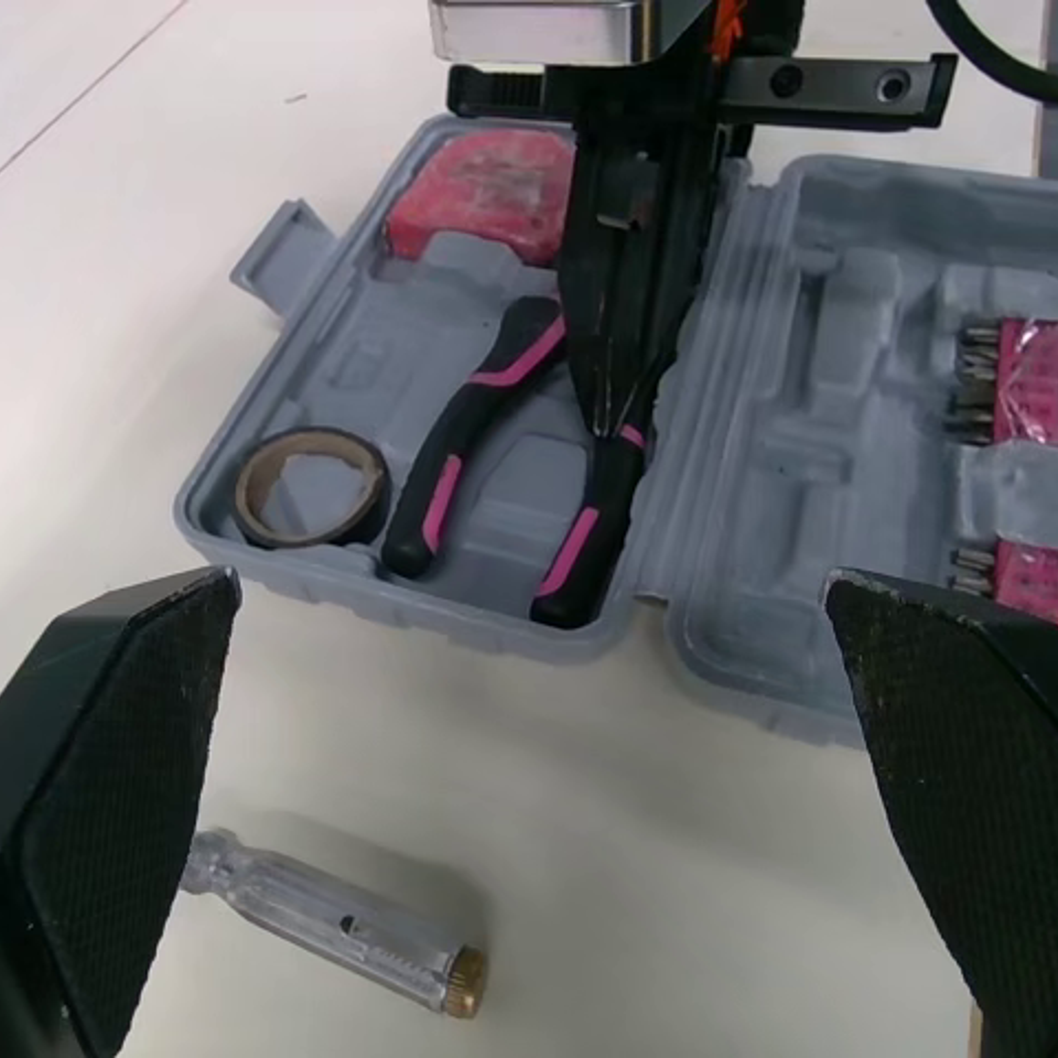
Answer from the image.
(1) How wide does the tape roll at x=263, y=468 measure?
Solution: 4.2 cm
